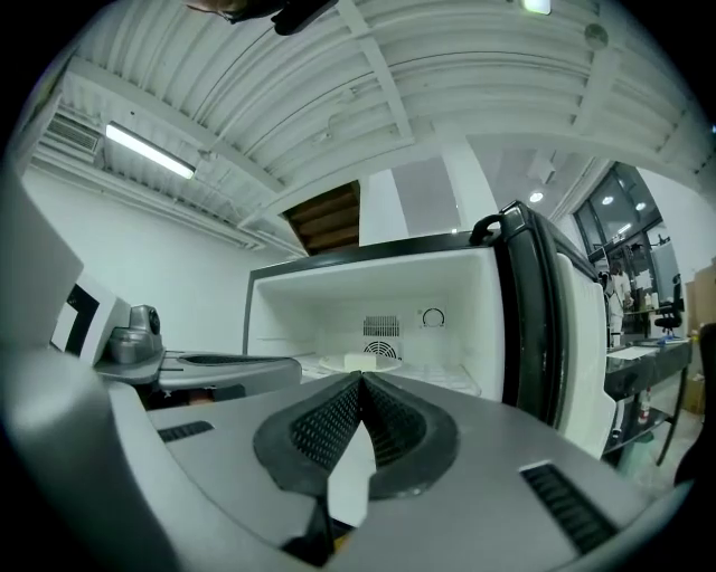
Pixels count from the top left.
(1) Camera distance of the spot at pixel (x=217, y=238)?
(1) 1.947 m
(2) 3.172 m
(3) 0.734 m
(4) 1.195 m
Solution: 2
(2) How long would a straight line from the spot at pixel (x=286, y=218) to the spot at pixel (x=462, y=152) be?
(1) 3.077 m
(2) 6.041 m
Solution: 1
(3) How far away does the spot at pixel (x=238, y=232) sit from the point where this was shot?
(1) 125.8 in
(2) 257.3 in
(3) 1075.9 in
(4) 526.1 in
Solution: 1
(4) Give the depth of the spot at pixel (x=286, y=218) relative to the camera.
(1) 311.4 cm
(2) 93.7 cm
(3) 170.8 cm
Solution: 1
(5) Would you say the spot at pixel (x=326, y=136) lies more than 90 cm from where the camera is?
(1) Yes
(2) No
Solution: 1
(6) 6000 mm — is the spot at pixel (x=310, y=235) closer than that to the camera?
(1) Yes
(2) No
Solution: 1
